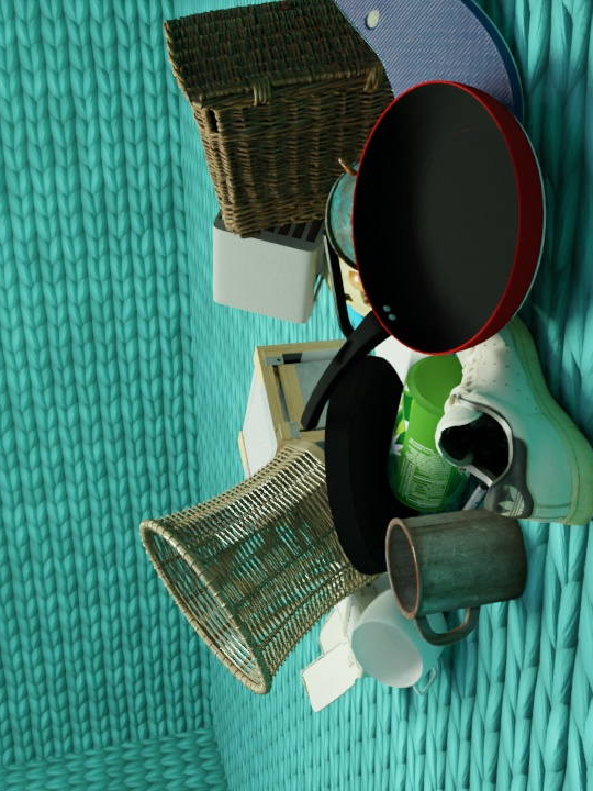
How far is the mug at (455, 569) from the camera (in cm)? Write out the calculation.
Endpoints: (387, 575), (526, 575)
True span ≈ 12.6 cm
Span in the image = 526 − 387 = 139 px
Focal length ≈ 1010 px
Distance from the camera = focal length × true span ÷ span in the image = 1010 × 12.6 ÷ 139 = 91.6 cm
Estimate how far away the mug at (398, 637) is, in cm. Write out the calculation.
Endpoints: (363, 611), (422, 679)
True span ≈ 9.9 cm
Span in the image = √((422 − 363)² + (679 − 611)²) = 90 px
Distance from the camera = focal length × true span ÷ span in the image = 1010 × 9.9 ÷ 90 = 111.1 cm
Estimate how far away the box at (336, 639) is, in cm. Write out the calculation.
Endpoints: (372, 582), (315, 712)
True span ≈ 17.7 cm
Span in the image = √((372 − 315)² + (712 − 582)²) = 142 px
Distance from the camera = focal length × true span ÷ span in the image = 1010 × 17.7 ÷ 142 = 125.9 cm
